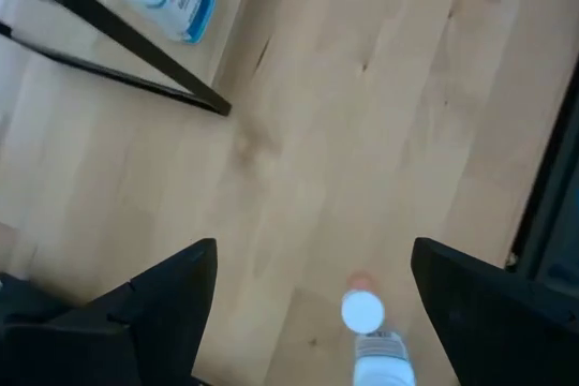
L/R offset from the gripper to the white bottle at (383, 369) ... 2 in right
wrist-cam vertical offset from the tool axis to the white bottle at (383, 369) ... 5 in down
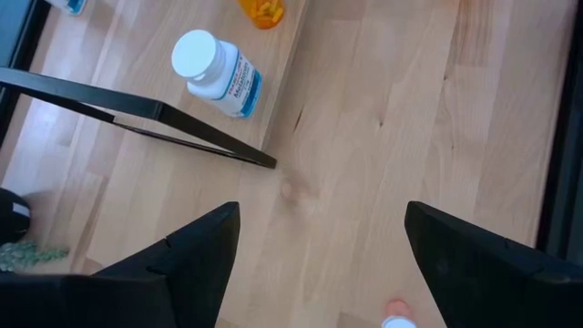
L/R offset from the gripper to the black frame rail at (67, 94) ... 6 in left
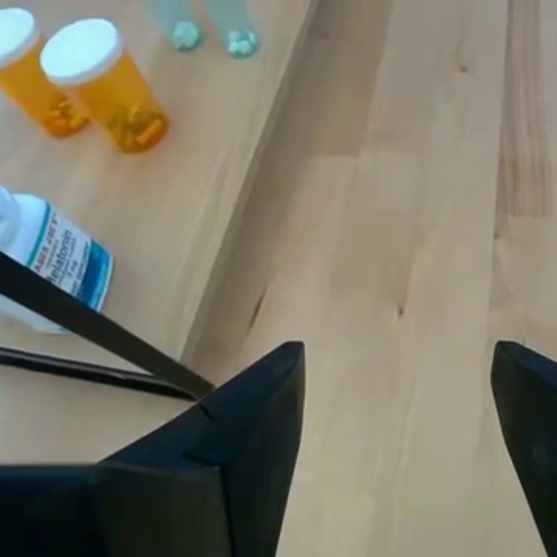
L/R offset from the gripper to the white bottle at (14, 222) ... 6 in left
